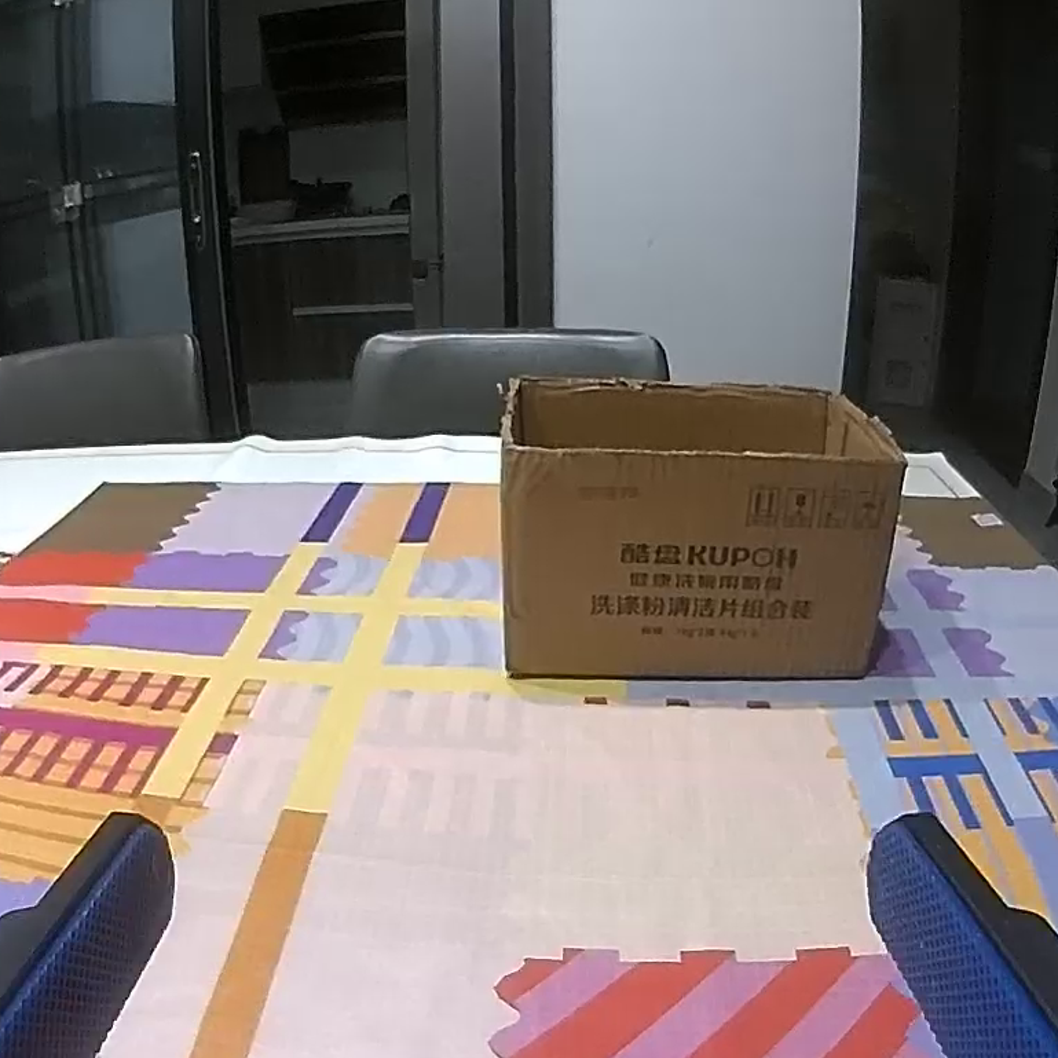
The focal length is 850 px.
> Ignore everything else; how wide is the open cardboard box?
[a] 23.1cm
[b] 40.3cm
a
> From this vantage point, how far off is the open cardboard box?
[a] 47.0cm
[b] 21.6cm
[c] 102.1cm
a
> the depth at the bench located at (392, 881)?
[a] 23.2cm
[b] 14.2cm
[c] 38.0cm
c
